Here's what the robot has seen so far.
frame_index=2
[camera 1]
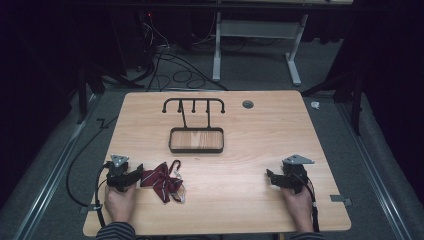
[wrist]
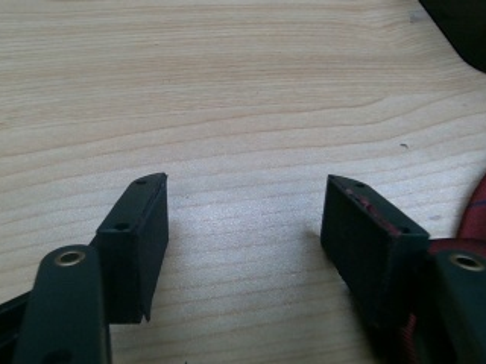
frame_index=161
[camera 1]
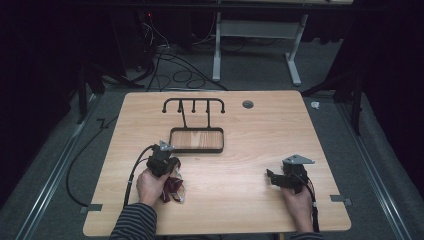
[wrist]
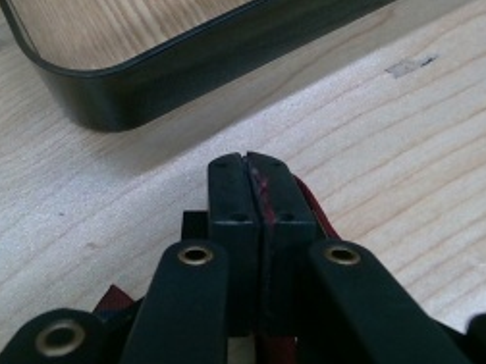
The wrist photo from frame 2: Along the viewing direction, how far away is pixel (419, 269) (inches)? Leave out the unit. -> 2.8
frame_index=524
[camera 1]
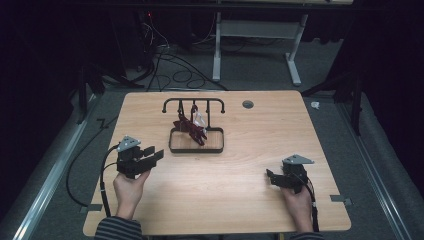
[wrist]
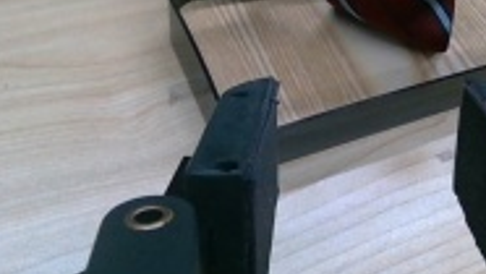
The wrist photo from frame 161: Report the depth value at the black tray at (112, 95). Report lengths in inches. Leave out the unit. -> 3.8
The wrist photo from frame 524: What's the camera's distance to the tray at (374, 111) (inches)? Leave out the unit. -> 9.4
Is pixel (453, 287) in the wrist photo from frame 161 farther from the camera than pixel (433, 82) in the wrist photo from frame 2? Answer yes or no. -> no
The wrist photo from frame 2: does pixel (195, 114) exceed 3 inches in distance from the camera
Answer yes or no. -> yes
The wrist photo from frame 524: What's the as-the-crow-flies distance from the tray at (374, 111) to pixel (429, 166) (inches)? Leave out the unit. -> 1.5
